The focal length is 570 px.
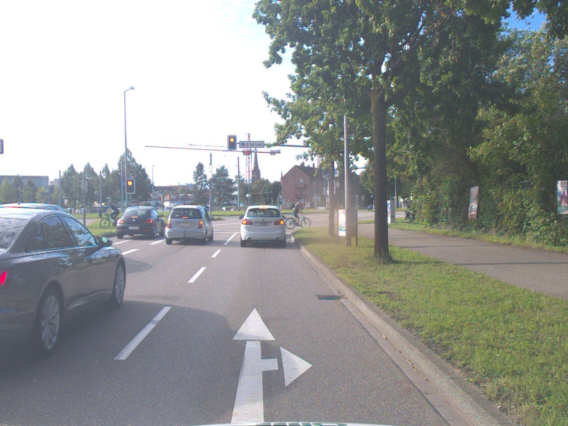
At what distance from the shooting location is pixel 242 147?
39.4 meters

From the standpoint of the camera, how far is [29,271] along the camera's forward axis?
212 inches

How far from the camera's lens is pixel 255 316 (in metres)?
8.29

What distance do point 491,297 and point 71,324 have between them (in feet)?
20.3

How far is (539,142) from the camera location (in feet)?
53.5

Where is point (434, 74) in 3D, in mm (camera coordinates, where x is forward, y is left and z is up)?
(11071, -2890, 2540)

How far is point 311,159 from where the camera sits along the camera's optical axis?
2333cm

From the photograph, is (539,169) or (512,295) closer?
(512,295)

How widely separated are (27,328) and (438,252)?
43.1 feet

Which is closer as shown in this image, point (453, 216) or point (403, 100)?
point (403, 100)

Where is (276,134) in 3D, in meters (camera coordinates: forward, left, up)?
(26.12, 0.35, 3.40)

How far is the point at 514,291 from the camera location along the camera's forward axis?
945 centimetres

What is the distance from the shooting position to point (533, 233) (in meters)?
17.0

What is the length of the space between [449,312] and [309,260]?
9.31 meters

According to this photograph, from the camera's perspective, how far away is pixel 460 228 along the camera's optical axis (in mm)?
23429

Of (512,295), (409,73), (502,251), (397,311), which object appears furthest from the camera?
(502,251)

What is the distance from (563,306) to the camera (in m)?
7.95

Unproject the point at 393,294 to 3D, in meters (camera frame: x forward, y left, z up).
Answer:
(9.33, -1.78, -1.26)

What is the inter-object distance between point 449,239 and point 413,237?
8.59 feet

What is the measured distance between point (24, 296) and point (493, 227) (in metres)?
18.0

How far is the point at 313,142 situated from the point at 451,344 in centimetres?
1598

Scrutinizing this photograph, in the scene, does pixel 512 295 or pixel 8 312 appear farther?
pixel 512 295

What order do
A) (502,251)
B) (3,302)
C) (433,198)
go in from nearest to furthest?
1. (3,302)
2. (502,251)
3. (433,198)
